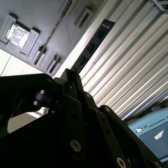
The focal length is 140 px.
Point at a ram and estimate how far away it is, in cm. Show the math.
Pixel: (94, 42)
Opposite edges: (75, 71), (110, 20)
Apparent size = √((110 - 75)² + (71 - 20)²) = 62 px
Physical size ≈ 5.8 cm
Depth = focal length × physical size / apparent size = 140 × 5.8 / 62 = 13.1 cm
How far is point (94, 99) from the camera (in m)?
0.362
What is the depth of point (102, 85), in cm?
34.3
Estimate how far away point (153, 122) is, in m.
0.349
